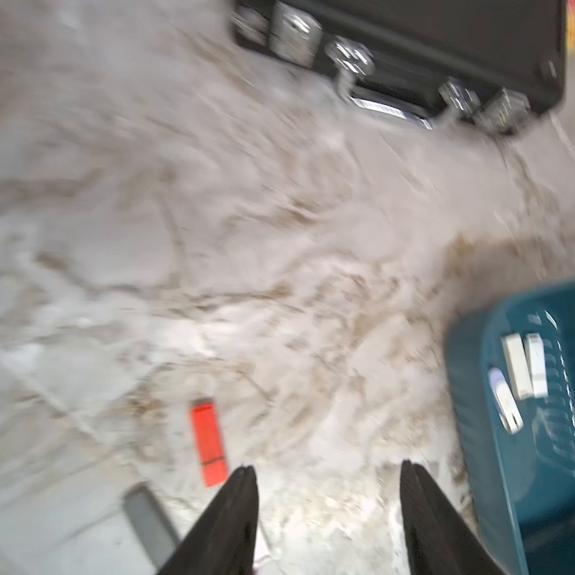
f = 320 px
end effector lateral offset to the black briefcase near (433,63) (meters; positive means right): +0.082
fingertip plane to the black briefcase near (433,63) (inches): 9.7
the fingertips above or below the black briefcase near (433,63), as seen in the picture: below
